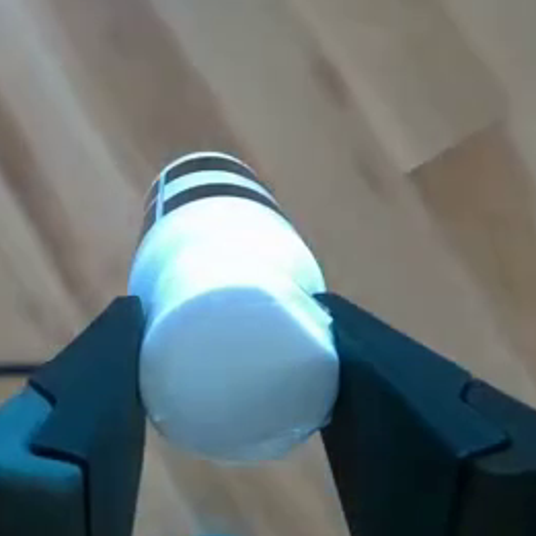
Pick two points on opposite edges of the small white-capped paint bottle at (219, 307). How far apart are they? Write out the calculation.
True span ≈ 2.3 cm
Opposite edges: (147, 315), (312, 298)
Span in the image = √((312 − 147)² + (315 − 298)²) = 166 px
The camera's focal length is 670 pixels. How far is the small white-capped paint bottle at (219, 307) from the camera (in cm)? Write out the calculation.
Distance = focal length × true span / span in the image = 670 × 2.3 / 166 = 9.3 cm
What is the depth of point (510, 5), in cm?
23.8
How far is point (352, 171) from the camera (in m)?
0.246
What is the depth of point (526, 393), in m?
0.235
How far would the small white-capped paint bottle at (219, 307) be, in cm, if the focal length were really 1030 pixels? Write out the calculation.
Distance = focal length × true span / span in the image = 1030 × 2.3 / 166 = 14.3 cm
